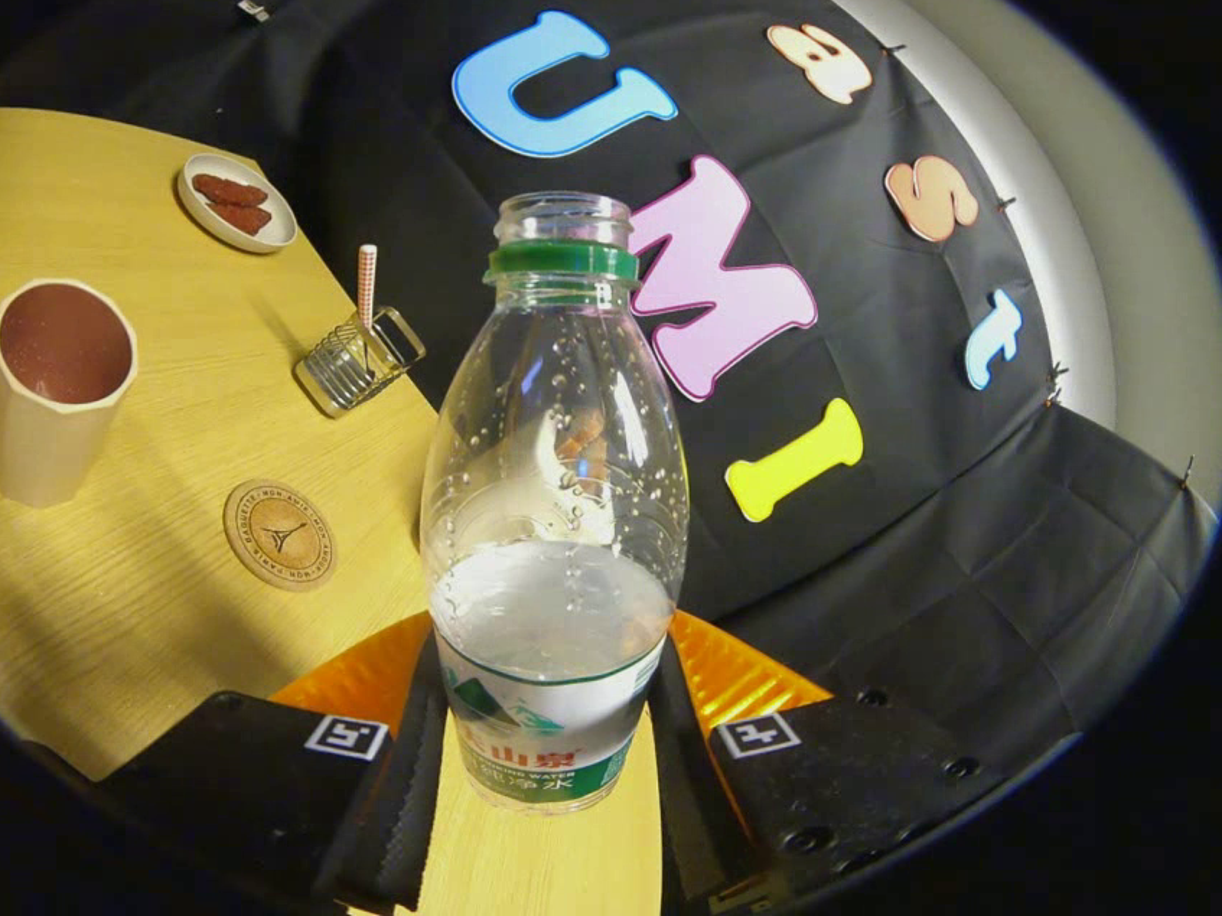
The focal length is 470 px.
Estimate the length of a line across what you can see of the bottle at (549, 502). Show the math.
Real size ≈ 5.7 cm
Edges: (423, 502), (688, 502)
Size in pixels = 688 − 423 = 265 px
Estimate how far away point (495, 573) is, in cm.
9.0
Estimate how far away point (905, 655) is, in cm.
67.4
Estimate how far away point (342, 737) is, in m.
0.061
